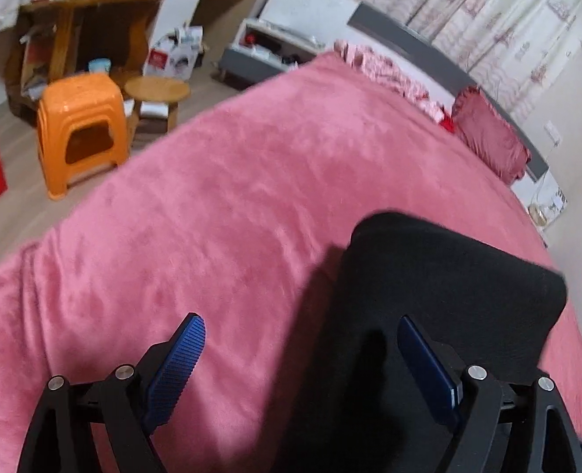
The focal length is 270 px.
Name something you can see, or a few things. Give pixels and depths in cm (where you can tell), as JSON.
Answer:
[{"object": "cluttered wooden desk", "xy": [82, 18]}, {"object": "black pants", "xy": [448, 286], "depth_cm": 13.9}, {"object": "small round wooden stool", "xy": [157, 90], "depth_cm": 79.2}, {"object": "dark pink pillow", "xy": [492, 137], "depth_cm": 140.9}, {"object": "grey headboard", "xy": [412, 35], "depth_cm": 130.4}, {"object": "orange plastic stool", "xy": [80, 128]}]

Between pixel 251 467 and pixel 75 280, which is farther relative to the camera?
pixel 75 280

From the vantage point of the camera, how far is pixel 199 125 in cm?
31.3

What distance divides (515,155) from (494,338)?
209.8cm

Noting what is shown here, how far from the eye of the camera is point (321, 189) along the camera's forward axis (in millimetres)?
306

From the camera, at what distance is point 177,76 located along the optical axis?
47.09 inches

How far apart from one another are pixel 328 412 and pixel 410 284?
3.24 inches

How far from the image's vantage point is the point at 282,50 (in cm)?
152.6

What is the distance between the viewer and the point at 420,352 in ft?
0.285

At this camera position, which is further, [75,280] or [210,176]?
[210,176]

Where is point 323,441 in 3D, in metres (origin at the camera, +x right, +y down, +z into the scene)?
(0.014, 0.090, 0.094)

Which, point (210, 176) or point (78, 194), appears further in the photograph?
point (78, 194)

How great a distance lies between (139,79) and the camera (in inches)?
31.39

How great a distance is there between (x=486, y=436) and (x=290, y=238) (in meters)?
0.213

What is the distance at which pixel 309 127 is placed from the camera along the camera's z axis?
0.407 metres

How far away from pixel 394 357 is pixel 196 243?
6.23 inches

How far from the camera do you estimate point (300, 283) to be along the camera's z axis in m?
0.215

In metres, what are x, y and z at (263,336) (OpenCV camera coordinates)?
(-0.019, 0.068, 0.177)
